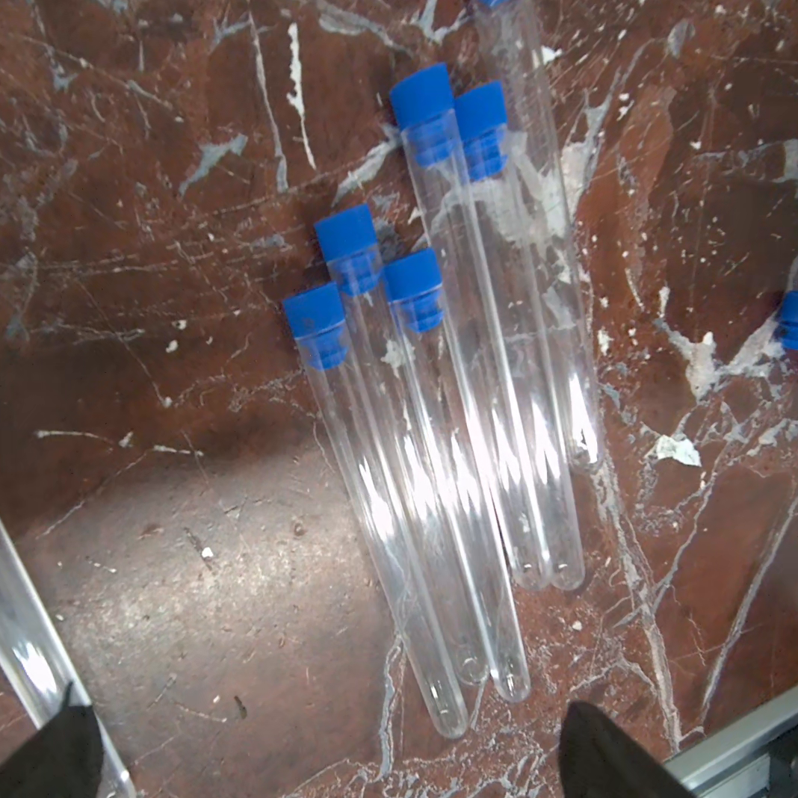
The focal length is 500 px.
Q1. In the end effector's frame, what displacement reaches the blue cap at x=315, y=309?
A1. Left: 0.1 inches, up: 2.3 inches, forward: 2.9 inches

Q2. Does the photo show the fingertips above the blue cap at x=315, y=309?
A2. No

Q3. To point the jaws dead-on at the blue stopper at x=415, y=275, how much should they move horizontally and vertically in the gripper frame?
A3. Right: 1.0 inches, up: 2.5 inches

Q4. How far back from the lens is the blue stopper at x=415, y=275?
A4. Approximately 5.6 inches

